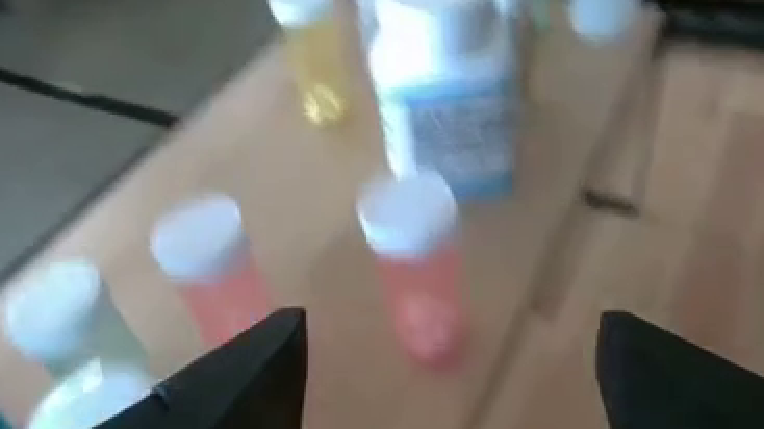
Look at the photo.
If this photo were rotated 180 degrees, which side of the pink bottle at 198,240 would the white cap at 406,203 be on: right or left?
Answer:
left
Which way would a fan aimed from the white cap at 406,203 at the pink bottle at 198,240 push the air, right or left as seen by the camera?
Answer:
left
